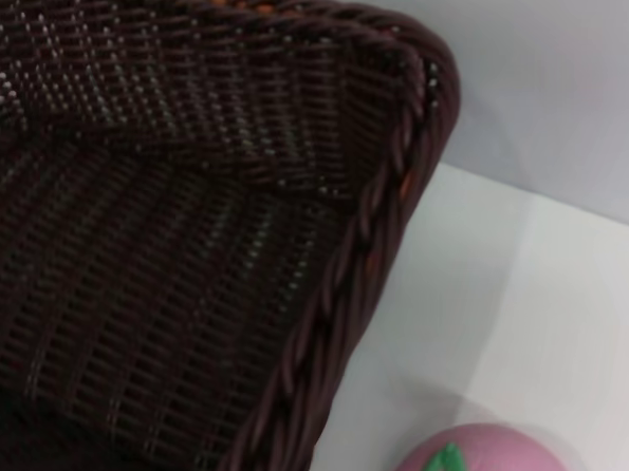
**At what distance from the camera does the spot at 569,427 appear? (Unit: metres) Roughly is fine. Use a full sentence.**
The camera sees the spot at 569,427 at a depth of 0.23 m.

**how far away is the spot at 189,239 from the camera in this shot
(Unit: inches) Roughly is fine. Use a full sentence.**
The estimated depth of the spot at 189,239 from the camera is 12 in.

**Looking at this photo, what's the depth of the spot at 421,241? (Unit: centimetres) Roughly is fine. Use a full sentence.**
The spot at 421,241 appears at a camera distance of 29 cm.

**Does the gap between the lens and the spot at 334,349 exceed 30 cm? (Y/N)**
N

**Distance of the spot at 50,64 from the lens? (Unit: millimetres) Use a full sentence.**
Seen from the camera, the spot at 50,64 lies at a depth of 306 mm.

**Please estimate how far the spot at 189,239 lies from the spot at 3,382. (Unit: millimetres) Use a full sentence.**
The distance from the spot at 189,239 to the spot at 3,382 is 98 mm.

